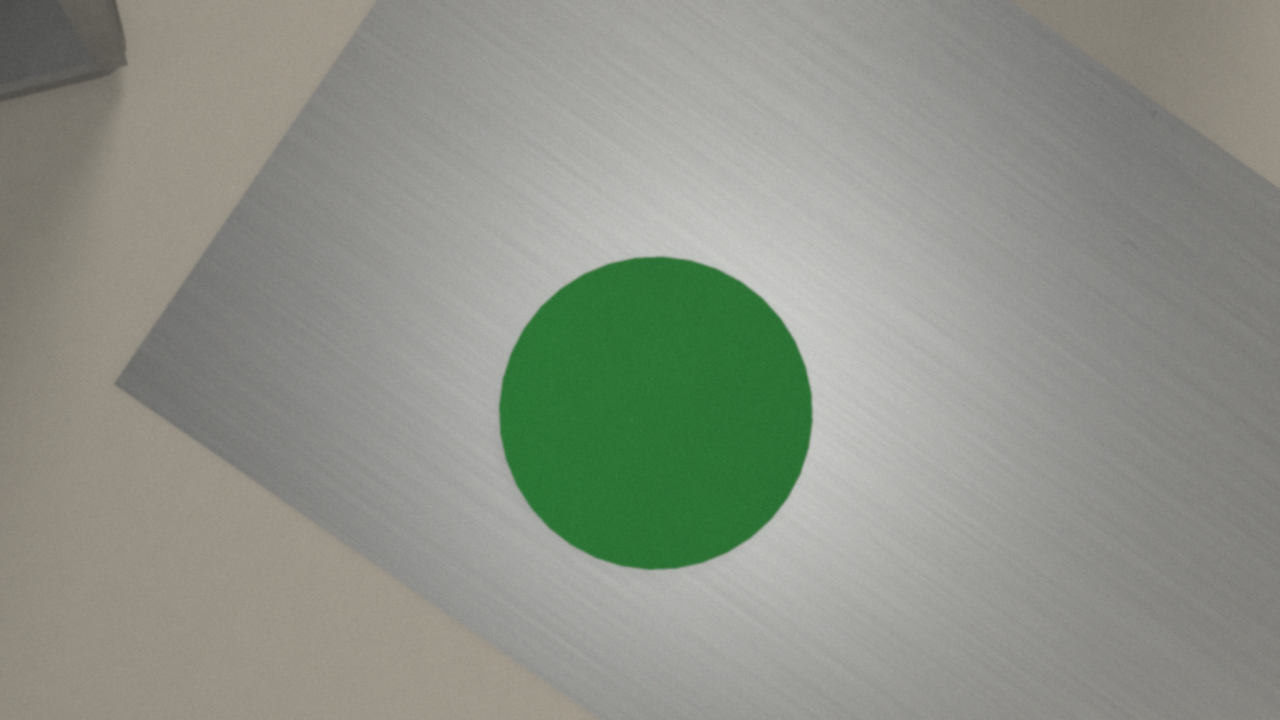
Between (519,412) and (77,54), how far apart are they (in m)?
0.160

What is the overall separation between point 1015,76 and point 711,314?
4.40 inches

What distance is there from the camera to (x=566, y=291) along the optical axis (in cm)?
40.4

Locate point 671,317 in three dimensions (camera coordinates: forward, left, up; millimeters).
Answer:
(404, -9, 12)

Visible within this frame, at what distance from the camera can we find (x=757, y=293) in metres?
0.408

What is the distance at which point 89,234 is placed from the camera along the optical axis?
408mm

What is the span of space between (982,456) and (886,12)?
0.432 ft

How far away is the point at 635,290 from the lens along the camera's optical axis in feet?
1.325

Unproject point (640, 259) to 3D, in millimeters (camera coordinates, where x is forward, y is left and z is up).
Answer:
(404, 0, 29)

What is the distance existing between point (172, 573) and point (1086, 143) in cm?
29.3

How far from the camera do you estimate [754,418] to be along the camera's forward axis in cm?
40.5

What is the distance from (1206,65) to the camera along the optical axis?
40.7cm

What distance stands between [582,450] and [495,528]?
0.035m

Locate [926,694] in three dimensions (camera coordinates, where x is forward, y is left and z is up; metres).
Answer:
(0.410, -0.084, -0.098)

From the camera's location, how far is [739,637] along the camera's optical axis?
1.345 feet

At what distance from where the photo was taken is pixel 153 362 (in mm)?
408

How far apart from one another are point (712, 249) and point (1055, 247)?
99 mm

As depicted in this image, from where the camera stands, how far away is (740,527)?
0.405m
